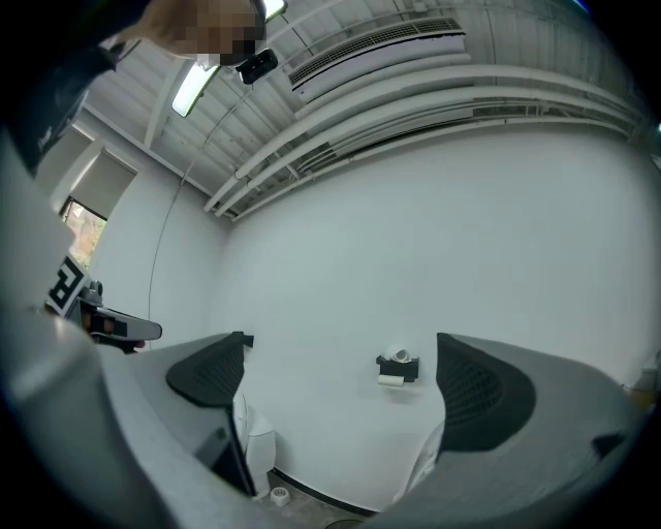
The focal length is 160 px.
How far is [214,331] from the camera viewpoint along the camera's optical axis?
1.377 metres

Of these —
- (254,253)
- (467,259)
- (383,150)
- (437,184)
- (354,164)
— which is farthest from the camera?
(254,253)

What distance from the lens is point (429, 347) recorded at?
21.06 inches

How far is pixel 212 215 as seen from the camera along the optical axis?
72.39 inches

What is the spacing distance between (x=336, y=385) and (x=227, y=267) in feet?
5.670

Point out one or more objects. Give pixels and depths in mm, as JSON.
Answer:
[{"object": "holder", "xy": [396, 370], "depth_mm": 521}]

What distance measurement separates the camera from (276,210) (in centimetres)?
154.2

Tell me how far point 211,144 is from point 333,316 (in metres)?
2.134

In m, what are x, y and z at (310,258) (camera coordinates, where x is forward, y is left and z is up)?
(1.037, 0.147, 0.022)

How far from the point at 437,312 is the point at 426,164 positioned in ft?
3.035

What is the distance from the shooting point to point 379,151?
3.270ft

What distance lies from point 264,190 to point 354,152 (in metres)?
1.358

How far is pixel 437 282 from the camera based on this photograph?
0.610 metres

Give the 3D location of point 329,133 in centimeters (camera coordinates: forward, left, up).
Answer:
(92.8, 1.6, 91.7)

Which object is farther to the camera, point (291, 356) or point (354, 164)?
point (354, 164)

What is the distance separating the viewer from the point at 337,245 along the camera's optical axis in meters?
0.967

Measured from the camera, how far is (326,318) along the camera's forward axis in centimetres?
81.7

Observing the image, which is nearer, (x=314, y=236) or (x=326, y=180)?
(x=314, y=236)
